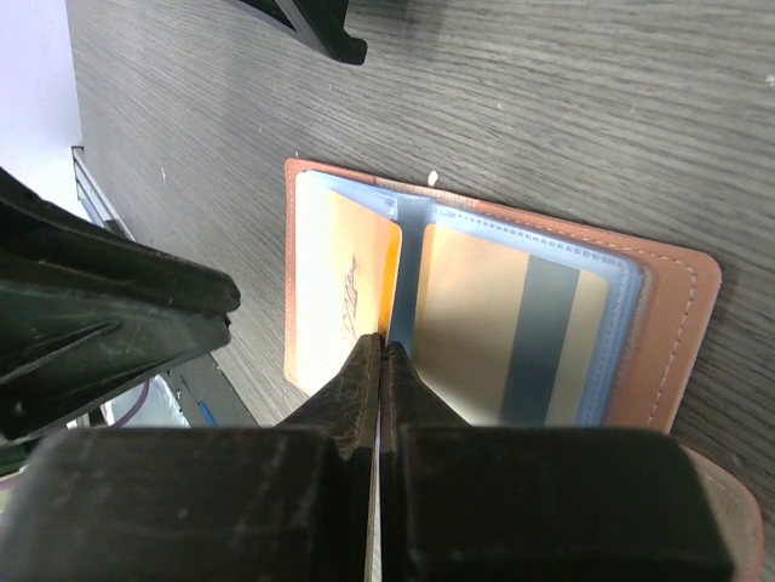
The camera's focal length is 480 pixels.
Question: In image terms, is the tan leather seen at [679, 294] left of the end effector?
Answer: nope

